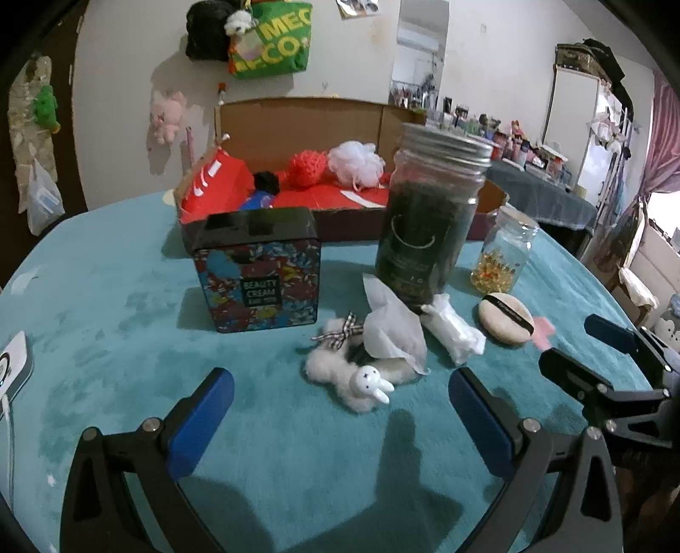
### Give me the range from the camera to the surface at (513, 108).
110.5 cm

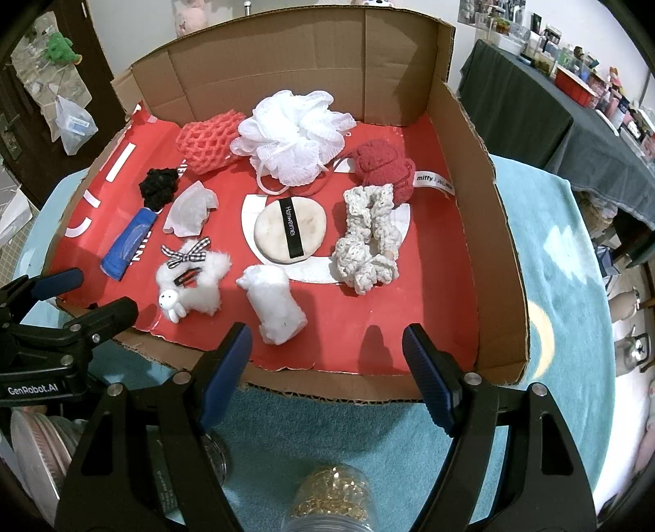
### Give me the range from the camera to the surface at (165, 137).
24.5 cm

